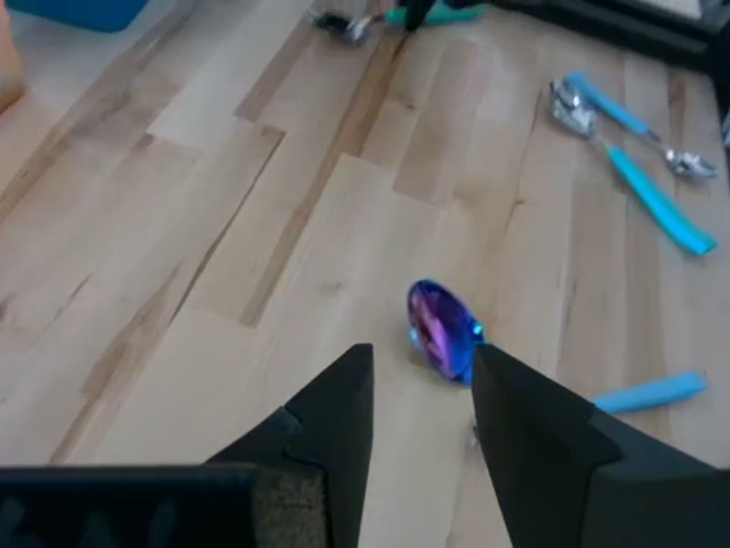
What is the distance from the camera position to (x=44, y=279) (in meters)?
0.280

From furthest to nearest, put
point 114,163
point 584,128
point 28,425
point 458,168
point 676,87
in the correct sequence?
point 676,87
point 584,128
point 458,168
point 114,163
point 28,425

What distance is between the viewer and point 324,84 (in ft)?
1.328

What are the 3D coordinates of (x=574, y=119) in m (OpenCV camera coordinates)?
(0.180, -0.133, 0.417)

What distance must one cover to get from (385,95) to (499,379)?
36.4 cm

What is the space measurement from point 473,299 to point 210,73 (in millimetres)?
269

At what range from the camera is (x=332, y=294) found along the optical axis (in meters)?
0.302

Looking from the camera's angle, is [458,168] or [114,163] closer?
[114,163]

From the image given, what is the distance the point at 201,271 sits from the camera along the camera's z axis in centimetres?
29.7

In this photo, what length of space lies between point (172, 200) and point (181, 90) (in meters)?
0.107

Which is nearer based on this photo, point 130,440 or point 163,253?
point 130,440

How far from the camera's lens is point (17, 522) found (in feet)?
0.122

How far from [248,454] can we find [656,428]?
0.986 feet

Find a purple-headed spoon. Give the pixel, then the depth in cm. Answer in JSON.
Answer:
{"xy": [443, 326], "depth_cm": 27.5}

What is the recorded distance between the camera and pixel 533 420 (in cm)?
7.2

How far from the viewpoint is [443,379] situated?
282mm

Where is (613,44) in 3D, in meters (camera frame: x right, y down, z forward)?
(0.262, -0.241, 0.509)

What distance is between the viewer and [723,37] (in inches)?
18.88
